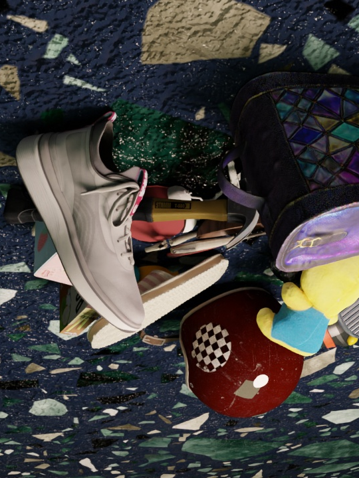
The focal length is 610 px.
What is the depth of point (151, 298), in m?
0.961
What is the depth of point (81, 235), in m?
0.673
